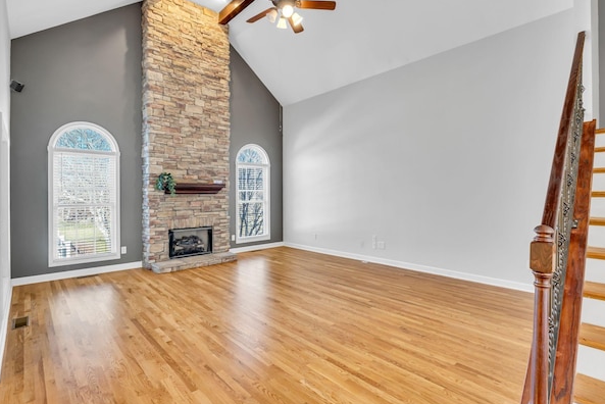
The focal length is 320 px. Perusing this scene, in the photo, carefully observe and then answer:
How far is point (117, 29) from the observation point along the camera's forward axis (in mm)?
5529

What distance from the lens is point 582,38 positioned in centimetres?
307

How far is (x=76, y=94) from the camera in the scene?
5.11m

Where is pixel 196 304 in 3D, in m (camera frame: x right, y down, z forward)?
(-1.29, 1.24, 3.84)

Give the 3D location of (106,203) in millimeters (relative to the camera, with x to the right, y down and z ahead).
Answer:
(-3375, 27, 5444)

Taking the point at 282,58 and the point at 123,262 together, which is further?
the point at 282,58

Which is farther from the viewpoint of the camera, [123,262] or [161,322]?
[123,262]

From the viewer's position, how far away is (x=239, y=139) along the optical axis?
23.9 feet

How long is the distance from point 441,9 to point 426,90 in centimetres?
114

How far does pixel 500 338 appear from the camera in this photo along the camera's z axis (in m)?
2.93

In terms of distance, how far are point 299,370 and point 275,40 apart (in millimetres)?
6096

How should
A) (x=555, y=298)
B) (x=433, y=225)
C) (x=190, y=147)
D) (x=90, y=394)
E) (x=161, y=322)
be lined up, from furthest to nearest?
(x=190, y=147) > (x=433, y=225) > (x=161, y=322) > (x=90, y=394) > (x=555, y=298)

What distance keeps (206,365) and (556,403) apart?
218cm

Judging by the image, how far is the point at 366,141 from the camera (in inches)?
240

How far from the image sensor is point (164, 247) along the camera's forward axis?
5.76 meters

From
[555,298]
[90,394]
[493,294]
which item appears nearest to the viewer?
[555,298]

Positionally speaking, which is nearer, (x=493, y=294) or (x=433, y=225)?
(x=493, y=294)

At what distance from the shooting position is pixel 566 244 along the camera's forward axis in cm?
174

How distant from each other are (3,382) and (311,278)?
11.8 feet

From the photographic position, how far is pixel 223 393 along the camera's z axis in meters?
2.15

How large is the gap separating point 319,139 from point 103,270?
485cm

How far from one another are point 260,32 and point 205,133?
2.34 metres

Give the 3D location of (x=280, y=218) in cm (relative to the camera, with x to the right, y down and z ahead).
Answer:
(-57, 43, 804)
